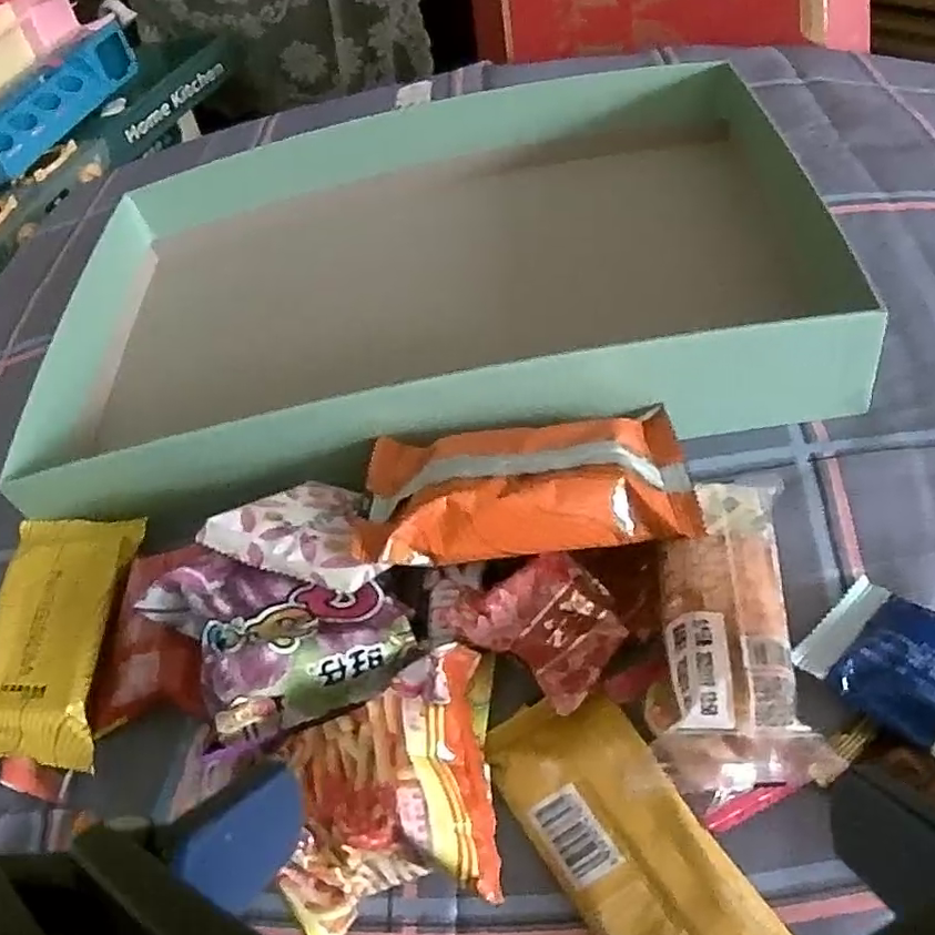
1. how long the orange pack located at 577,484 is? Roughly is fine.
~11 cm.
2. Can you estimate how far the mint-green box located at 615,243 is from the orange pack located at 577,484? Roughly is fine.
~20 cm.
